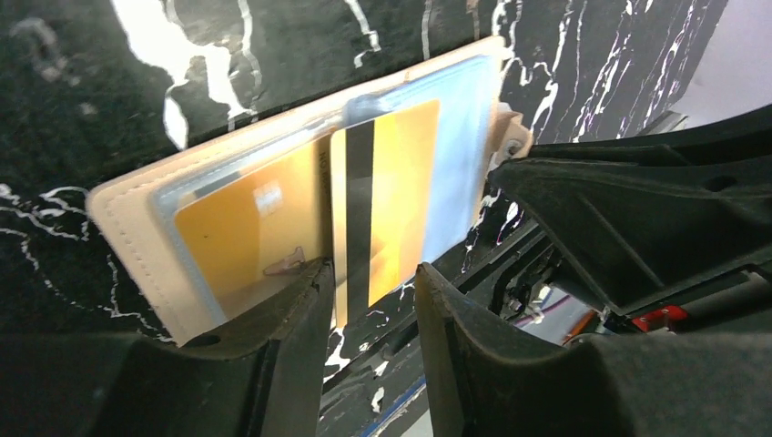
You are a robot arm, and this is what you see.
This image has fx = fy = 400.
**Relative to my fingertips, how far to the side is the holder at column 127, row 237? Report lengths in meters. Just the number. Use signs: + is left.**
0.06

